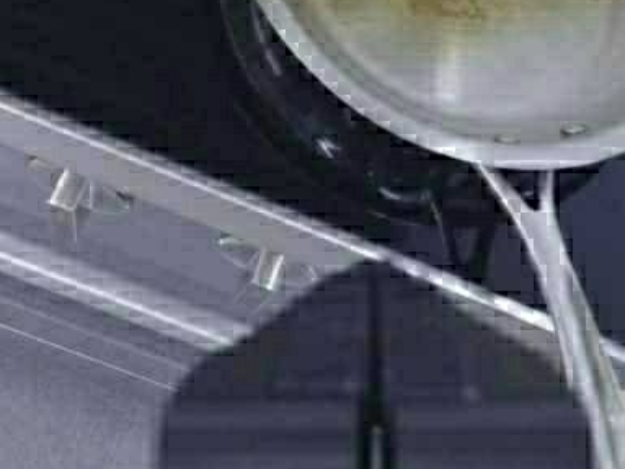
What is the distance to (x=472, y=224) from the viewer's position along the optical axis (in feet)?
1.52

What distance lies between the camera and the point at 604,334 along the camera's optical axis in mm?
462

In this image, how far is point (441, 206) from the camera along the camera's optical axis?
1.519 ft

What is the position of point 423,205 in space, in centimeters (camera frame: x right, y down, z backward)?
(4.8, -1.3, -46.2)

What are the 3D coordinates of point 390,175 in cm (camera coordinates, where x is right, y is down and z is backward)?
(3.4, -2.5, -46.1)

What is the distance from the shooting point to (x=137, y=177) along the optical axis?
45.8 centimetres

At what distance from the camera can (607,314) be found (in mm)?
464

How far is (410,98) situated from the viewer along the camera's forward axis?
1.473 feet

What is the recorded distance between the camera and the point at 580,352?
0.39 meters

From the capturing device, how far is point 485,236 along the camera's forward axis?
46.3 centimetres

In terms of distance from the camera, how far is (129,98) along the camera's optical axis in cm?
44.3
